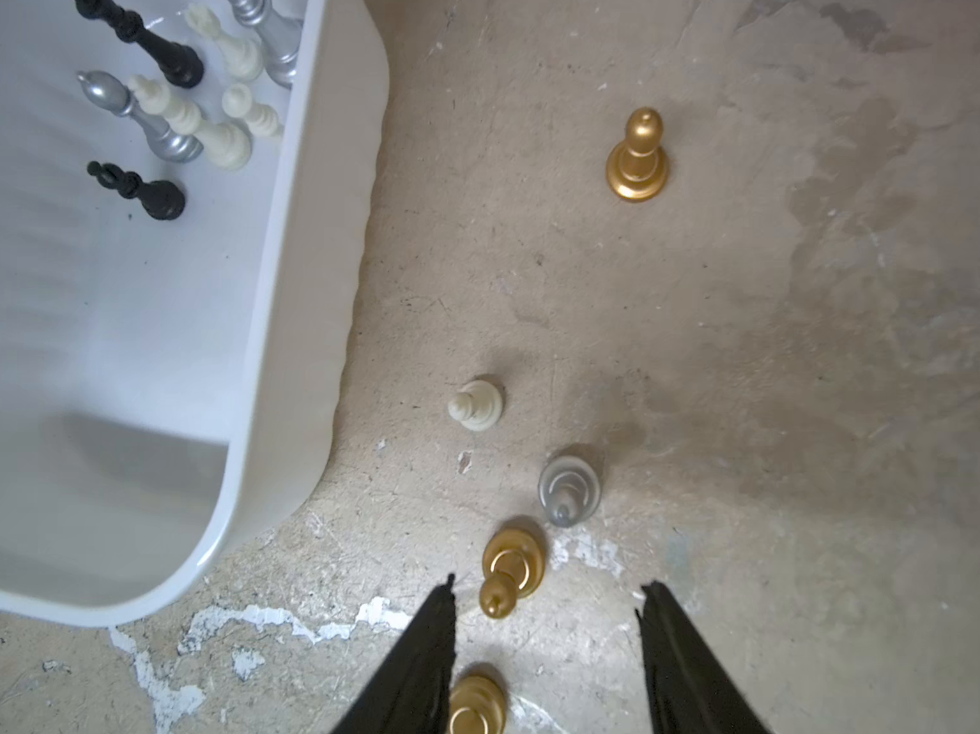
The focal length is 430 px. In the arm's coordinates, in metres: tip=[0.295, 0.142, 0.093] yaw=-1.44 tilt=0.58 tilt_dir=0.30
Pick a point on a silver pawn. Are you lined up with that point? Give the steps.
Silver pawn: at (176, 148)
Going straight down, the gripper lands at: (569, 525)
Gap right in the picture ~ -0.181 m
Gap up in the picture ~ 0.151 m
Picture right, in the arm's axes = (cos(yaw), sin(yaw)) = (cos(-1.44), sin(-1.44)) = (0.130, -0.991)
Picture up, in the arm's axes = (-sin(yaw), cos(yaw)) = (0.991, 0.130)
Move = gap right * picture right + gap up * picture up = -0.181 * (0.130, -0.991) + 0.151 * (0.991, 0.130) = (0.126, 0.199) m
Target = tip + move = (0.295, 0.142) + (0.126, 0.199) = (0.421, 0.341) m
Length of the move = sqrt(0.126**2 + 0.199**2) = 0.236 m
Lined up (within 0.02 m)? 0.236 >= 0.02, so no
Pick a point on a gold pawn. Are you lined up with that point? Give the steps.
Gold pawn: at (635, 169)
Going straight down, the gripper lands at: (569, 525)
Gap right in the picture ~ 0.026 m
Gap up in the picture ~ 0.130 m
Picture right, in the arm's axes = (cos(yaw), sin(yaw)) = (cos(-1.44), sin(-1.44)) = (0.130, -0.991)
Picture up, in the arm's axes = (-sin(yaw), cos(yaw)) = (0.991, 0.130)
Move = gap right * picture right + gap up * picture up = 0.026 * (0.130, -0.991) + 0.130 * (0.991, 0.130) = (0.132, -0.009) m
Target = tip + move = (0.295, 0.142) + (0.132, -0.009) = (0.427, 0.133) m
Length of the move = sqrt(0.132**2 + (-0.009)**2) = 0.132 m
Lined up (within 0.02 m)? 0.132 >= 0.02, so no
